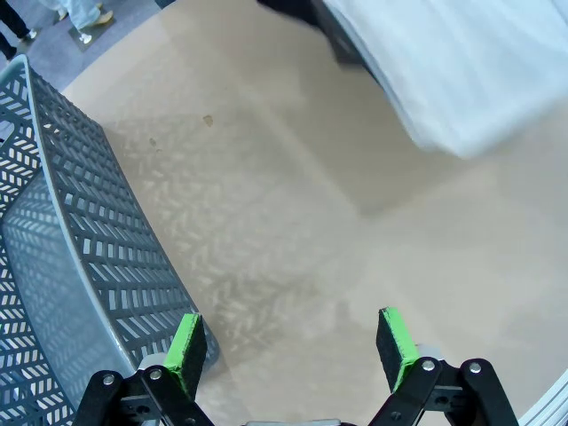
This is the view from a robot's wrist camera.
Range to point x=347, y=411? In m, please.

0.224 m

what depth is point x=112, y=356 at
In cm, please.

25.4 cm

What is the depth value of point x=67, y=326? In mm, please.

266 mm

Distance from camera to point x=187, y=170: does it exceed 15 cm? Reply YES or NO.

YES

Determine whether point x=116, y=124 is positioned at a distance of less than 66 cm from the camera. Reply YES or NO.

YES

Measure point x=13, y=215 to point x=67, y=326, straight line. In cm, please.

16.4 cm

